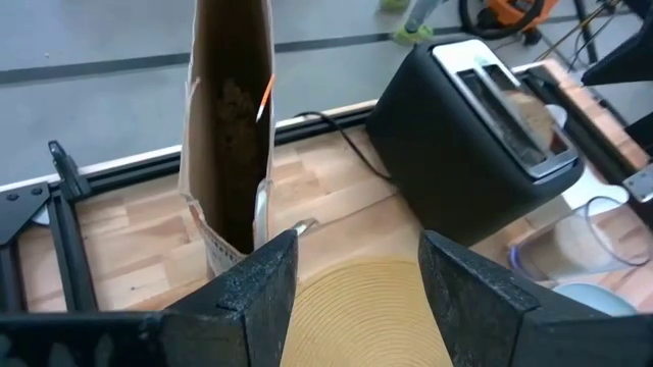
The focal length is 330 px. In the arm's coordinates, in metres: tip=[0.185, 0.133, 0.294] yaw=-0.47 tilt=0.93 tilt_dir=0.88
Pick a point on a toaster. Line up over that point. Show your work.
Toaster: at (480, 166)
Going straight down, the gripper lands at: (263, 344)
Gap right in the picture ≈ 0.201 m
Gap up in the picture ≈ 0.165 m
Picture right, in the arm's axes = (cos(yaw), sin(yaw)) = (cos(-0.47), sin(-0.47)) = (0.892, -0.453)
Picture up, in the arm's axes = (-sin(yaw), cos(yaw)) = (0.453, 0.892)
Move = gap right × picture right + gap up × picture up = 0.201 × (0.892, -0.453) + 0.165 × (0.453, 0.892) = (0.254, 0.056) m
Goal = tip + move = (0.185, 0.133) + (0.254, 0.056) = (0.439, 0.189) m
Distance to move = √(0.254² + 0.056²) = 0.260 m
Lined up already (within 0.02 m)? 0.260 ≥ 0.02, so no
